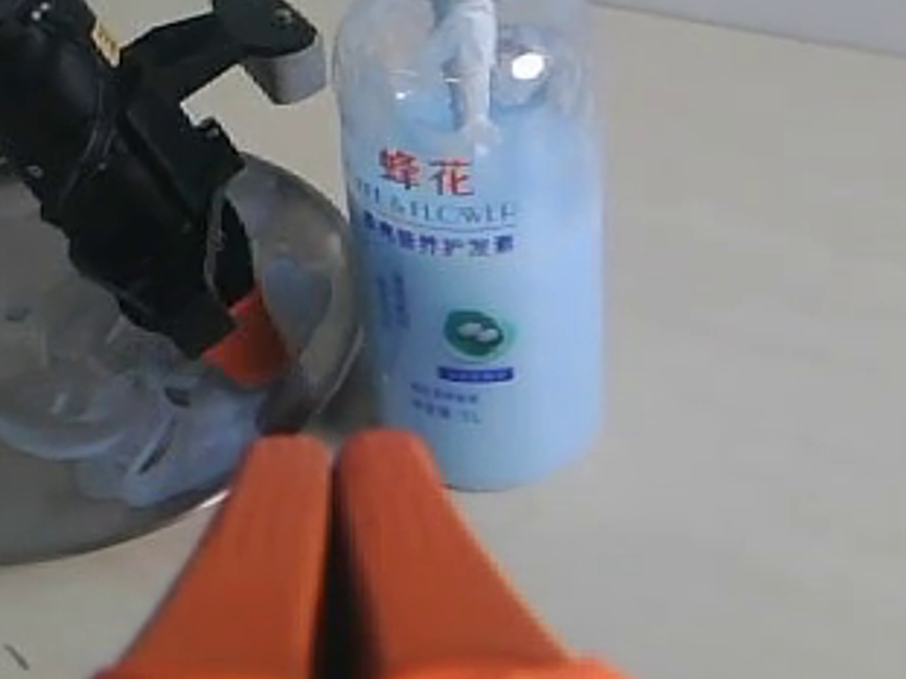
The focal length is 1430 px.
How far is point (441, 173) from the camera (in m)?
0.444
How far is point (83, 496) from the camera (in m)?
0.545
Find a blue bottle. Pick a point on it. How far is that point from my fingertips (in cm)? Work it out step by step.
Where the fingertips would meet: pixel (333, 556), depth ~ 12.0 cm
Blue bottle: pixel (464, 74), depth ~ 43.7 cm
Forward = object depth - fingertip depth = 43.7 - 12.0 = 31.7 cm
Right of the fingertips ~ 4.4 cm
Down from the fingertips ~ -5.7 cm
Total distance = sqrt(forward**2 + right**2 + down**2) = sqrt(31.7**2 + 4.4**2 + (-5.7)**2) = 32.5 cm
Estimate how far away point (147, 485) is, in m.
0.546
